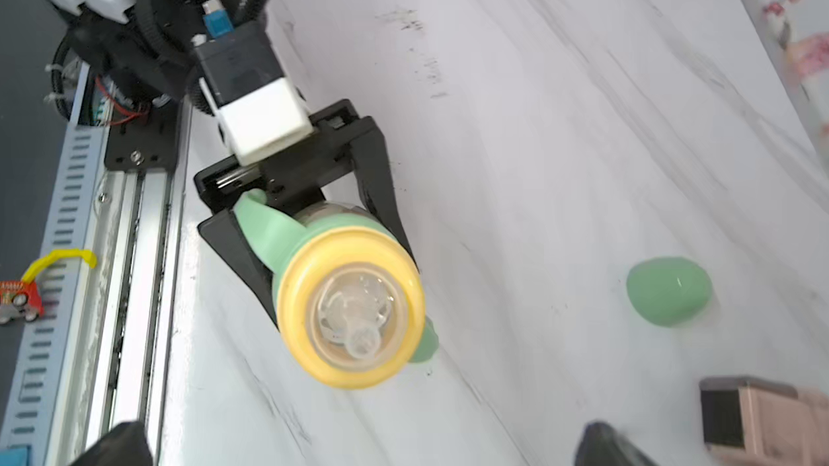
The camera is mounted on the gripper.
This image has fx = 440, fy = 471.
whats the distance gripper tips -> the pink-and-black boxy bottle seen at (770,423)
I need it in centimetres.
Around 41.6 centimetres, I'd say.
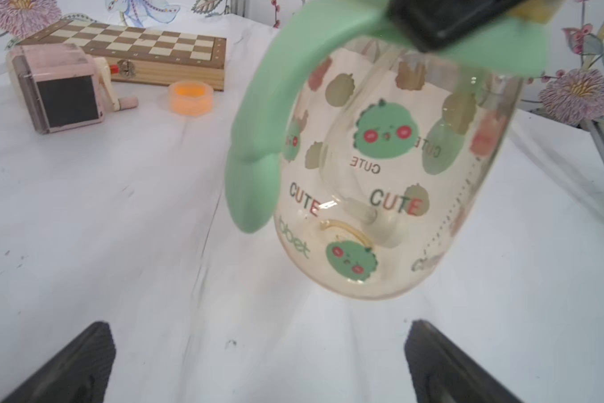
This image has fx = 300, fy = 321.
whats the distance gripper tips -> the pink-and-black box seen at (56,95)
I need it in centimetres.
Around 26.7 centimetres, I'd say.
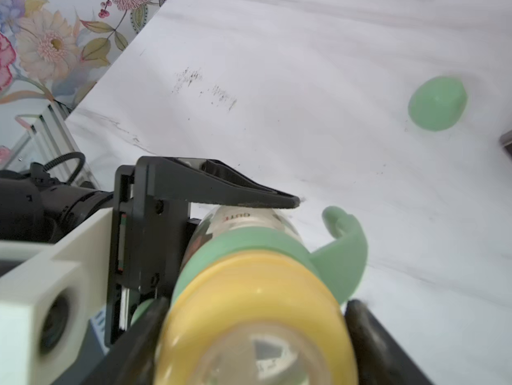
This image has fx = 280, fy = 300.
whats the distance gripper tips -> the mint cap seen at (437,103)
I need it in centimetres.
Around 32.6 centimetres, I'd say.
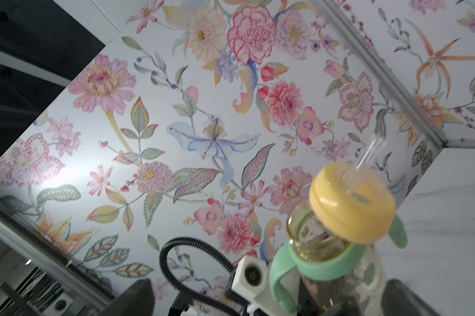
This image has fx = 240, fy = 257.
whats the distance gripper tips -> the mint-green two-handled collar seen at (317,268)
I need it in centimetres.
Around 9.6 centimetres, I'd say.
